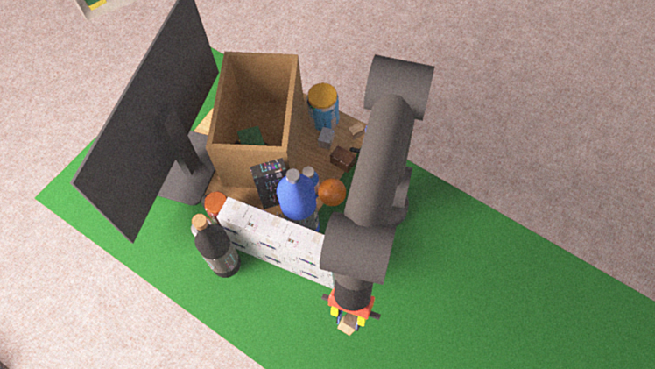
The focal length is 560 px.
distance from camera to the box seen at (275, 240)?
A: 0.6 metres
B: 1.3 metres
B
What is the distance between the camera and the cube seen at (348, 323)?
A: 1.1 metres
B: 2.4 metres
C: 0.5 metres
A
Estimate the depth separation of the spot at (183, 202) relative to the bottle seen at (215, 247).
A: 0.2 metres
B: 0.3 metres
B
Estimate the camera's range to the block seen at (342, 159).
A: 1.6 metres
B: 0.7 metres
A
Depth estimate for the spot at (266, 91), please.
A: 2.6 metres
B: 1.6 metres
B
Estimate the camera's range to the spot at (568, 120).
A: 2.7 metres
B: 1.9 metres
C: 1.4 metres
A
